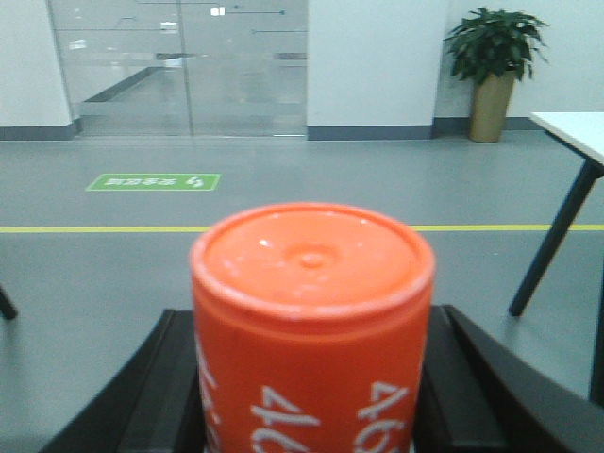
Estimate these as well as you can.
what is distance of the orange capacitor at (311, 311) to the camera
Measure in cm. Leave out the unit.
7.1

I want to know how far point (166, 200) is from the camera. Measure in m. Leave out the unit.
2.615

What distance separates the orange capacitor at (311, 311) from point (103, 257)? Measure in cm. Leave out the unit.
217.9

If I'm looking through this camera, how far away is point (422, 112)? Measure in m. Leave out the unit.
3.525

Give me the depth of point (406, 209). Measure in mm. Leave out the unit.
2494

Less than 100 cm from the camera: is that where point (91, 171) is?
No

